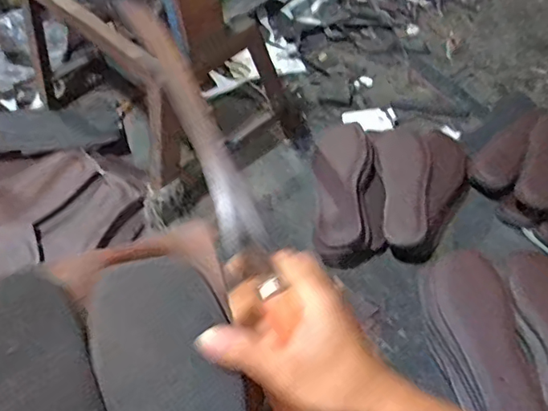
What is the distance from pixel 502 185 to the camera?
0.870m

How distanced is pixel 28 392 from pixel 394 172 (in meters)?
0.668

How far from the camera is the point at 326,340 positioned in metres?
0.352

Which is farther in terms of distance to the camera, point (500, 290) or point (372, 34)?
point (372, 34)

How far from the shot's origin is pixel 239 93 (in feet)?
3.774

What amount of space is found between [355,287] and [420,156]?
0.828 ft

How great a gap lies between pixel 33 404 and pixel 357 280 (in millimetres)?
559

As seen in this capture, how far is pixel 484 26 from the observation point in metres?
1.203

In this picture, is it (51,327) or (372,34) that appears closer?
(51,327)

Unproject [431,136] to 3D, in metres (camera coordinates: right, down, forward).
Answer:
(0.274, -0.121, 0.894)

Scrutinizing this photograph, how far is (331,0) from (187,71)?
654 mm

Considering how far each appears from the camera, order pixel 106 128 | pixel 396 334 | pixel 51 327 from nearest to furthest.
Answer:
pixel 51 327
pixel 396 334
pixel 106 128

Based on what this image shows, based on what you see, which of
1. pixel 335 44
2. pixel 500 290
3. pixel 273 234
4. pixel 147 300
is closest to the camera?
pixel 147 300

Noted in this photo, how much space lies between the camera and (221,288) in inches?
15.19

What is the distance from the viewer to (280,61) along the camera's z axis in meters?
1.169

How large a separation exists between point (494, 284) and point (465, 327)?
0.260 ft

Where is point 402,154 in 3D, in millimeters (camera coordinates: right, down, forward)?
(218, -87, 876)

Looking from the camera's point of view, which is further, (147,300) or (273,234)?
(273,234)

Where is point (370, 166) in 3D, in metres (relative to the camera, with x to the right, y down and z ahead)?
(0.160, -0.065, 0.860)

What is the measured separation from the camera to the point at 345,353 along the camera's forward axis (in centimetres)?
35.3

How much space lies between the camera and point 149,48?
2.541 ft

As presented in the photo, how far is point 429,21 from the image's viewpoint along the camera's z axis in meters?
1.258
